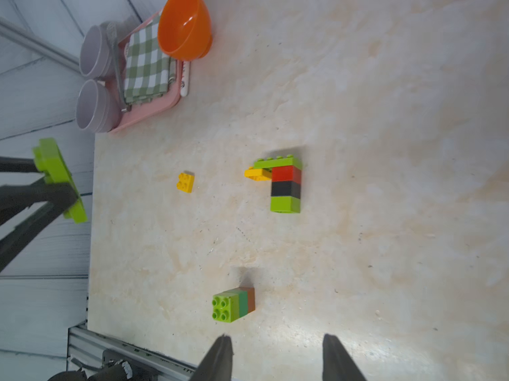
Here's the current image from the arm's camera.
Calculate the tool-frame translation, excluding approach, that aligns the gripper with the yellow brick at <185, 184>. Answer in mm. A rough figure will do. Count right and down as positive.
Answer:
-181, 59
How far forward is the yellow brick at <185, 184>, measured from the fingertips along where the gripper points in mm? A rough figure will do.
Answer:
343
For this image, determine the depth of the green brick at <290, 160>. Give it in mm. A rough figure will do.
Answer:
299
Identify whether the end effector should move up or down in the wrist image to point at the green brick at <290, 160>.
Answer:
up
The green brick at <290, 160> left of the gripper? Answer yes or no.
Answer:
No.
